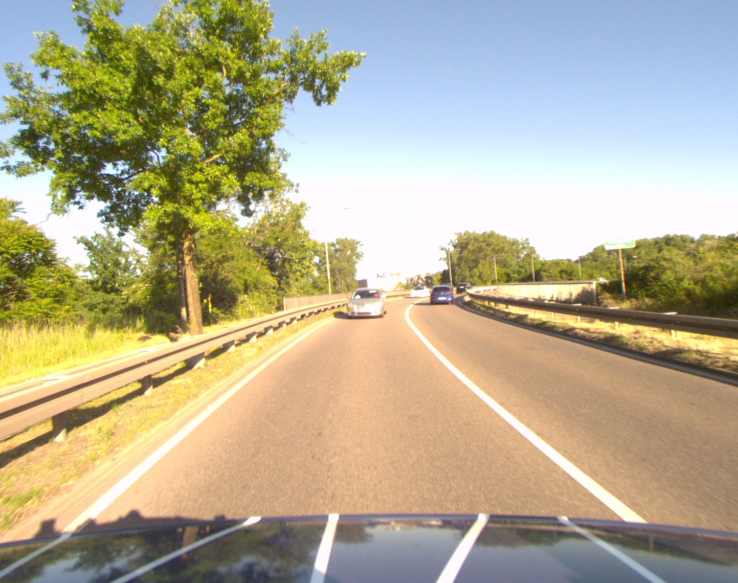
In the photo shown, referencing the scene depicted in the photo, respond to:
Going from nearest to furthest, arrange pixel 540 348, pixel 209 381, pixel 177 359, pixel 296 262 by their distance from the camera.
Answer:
pixel 177 359, pixel 209 381, pixel 540 348, pixel 296 262

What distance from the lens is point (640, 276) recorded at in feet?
56.3

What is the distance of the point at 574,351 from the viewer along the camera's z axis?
10581 mm

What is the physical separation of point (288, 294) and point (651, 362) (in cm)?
2328

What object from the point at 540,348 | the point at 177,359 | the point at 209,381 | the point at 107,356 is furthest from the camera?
the point at 107,356

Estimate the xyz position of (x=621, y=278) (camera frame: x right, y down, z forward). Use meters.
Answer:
(9.53, -0.52, 17.94)

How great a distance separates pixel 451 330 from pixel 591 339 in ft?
16.3

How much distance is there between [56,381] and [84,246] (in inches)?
869

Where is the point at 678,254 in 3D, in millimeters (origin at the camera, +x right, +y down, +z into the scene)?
(10485, -1270, 16227)

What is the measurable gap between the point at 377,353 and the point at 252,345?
3638 millimetres

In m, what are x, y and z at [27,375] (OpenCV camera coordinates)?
(-8.18, 1.99, 9.96)

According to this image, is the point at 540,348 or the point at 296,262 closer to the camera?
the point at 540,348

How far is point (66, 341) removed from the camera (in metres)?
13.1

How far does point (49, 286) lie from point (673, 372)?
59.7ft

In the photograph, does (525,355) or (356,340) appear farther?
(356,340)

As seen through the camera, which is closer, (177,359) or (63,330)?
(177,359)

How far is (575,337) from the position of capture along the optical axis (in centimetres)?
1192

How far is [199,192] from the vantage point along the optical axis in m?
9.26

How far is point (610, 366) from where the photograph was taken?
873 cm

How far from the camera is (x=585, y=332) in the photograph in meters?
12.4

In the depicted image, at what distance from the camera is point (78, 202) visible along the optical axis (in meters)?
8.97

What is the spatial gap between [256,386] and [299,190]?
22.3 m

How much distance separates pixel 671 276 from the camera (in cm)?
1519
